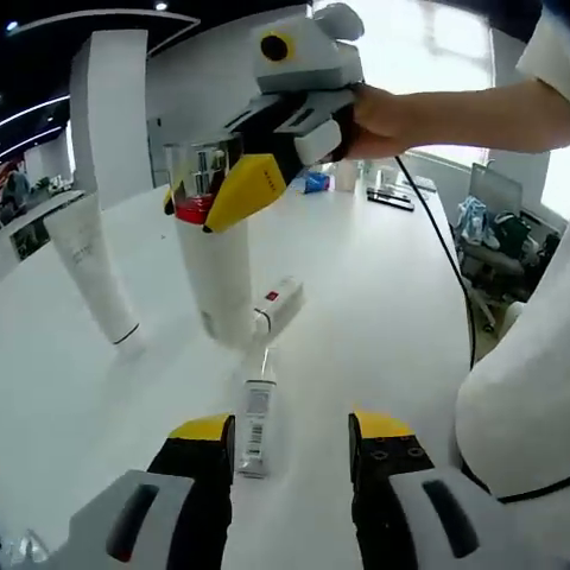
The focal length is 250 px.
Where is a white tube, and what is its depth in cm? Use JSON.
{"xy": [217, 261], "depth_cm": 15.1}
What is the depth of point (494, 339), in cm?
119.9
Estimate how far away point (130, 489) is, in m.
0.043
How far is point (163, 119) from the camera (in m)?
2.308
